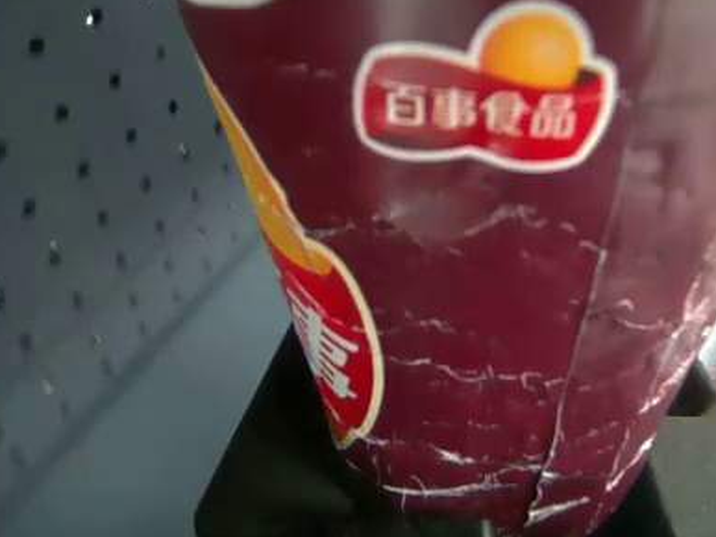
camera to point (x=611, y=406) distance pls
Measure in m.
0.057 meters
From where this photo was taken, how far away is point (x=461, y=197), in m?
0.044 meters
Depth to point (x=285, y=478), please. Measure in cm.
7.5 centimeters
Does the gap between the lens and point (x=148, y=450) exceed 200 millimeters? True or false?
true
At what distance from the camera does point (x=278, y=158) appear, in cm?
4.6 centimeters
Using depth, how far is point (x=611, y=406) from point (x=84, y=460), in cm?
27.7 centimeters
